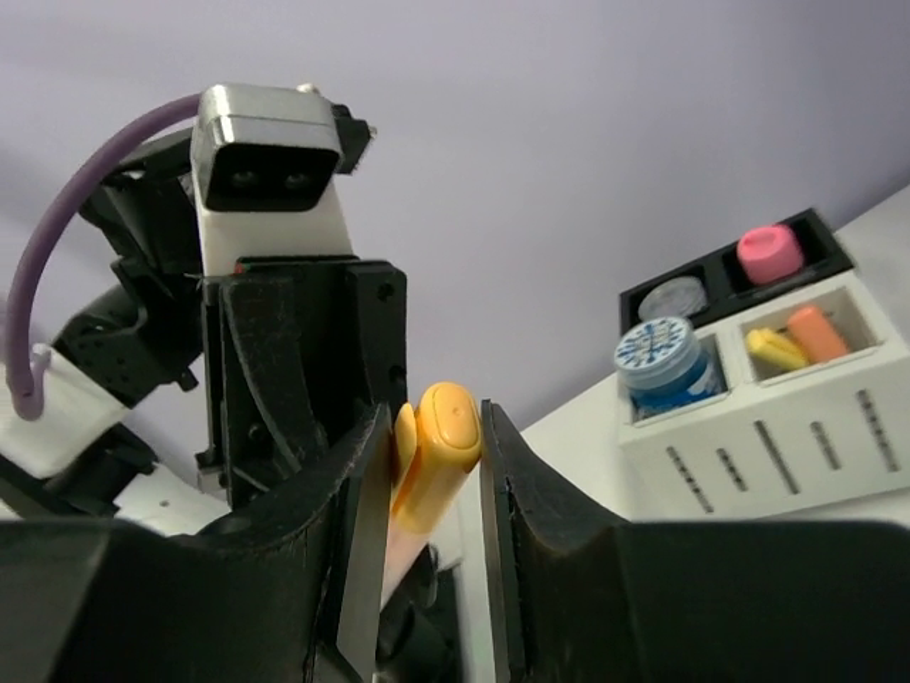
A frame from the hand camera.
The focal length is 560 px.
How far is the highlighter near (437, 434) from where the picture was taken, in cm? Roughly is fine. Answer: 13cm
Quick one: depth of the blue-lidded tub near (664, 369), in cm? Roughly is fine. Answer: 40cm
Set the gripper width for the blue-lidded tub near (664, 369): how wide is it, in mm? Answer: 65mm
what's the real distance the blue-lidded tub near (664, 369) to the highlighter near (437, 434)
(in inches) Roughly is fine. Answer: 12in
